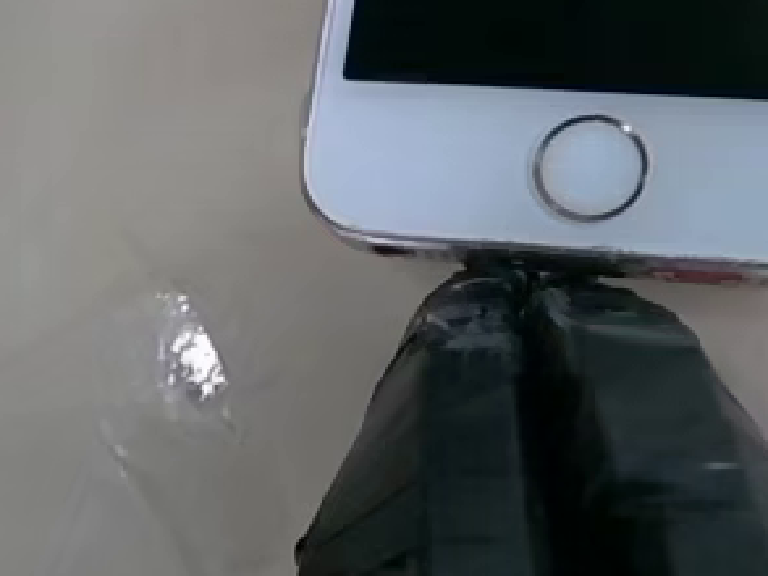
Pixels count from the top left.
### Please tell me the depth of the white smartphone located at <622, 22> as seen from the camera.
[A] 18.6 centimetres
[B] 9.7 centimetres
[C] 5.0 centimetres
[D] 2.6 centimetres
[B]

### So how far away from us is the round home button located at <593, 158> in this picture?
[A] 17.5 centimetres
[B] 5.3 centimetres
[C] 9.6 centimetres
[C]

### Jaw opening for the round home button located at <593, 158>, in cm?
1.1 centimetres.

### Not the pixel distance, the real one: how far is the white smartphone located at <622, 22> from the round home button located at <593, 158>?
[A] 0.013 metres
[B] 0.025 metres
[A]

